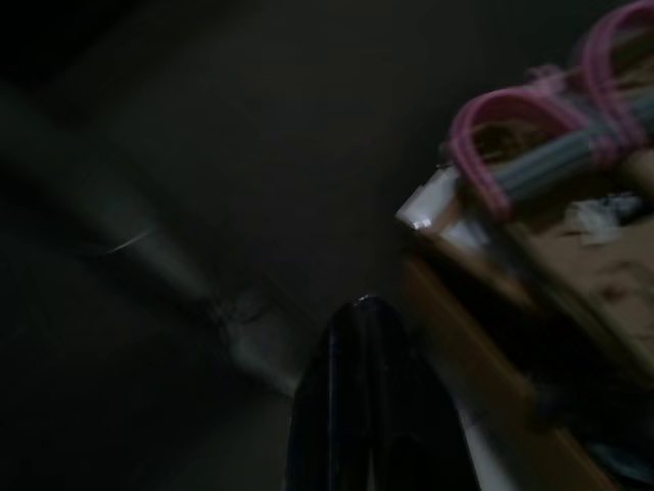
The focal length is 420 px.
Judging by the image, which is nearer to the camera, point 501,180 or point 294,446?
point 294,446

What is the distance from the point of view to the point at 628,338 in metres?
0.31

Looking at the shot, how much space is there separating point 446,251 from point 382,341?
1.568 ft

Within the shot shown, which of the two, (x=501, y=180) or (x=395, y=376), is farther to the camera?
(x=501, y=180)

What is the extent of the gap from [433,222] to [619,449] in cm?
30.9

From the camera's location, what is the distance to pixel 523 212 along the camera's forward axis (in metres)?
0.41

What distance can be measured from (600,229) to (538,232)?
54 mm

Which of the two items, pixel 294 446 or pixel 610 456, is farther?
pixel 610 456

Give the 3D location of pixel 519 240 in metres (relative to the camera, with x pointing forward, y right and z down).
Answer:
(0.396, 0.184, 0.000)

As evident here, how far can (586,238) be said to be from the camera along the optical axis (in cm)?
37.9

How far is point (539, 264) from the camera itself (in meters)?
0.38

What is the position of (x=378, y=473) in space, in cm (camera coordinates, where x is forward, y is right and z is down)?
(6.3, 0.8, 3.5)

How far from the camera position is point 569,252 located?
1.226ft

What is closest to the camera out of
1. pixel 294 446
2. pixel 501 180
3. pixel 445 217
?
pixel 294 446

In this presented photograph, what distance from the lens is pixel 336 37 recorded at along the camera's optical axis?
1.522 ft

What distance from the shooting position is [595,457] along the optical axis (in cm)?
40.0

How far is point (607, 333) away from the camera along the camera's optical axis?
13.12 inches

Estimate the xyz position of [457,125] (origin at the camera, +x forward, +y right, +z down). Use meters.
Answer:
(0.431, 0.135, -0.121)

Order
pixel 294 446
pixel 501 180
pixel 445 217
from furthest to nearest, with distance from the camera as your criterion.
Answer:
pixel 445 217 > pixel 501 180 > pixel 294 446

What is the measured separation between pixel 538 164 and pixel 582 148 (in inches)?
1.77

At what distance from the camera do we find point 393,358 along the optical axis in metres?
0.08

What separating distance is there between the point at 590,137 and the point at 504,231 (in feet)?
0.40

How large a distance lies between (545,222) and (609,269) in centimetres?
6.9
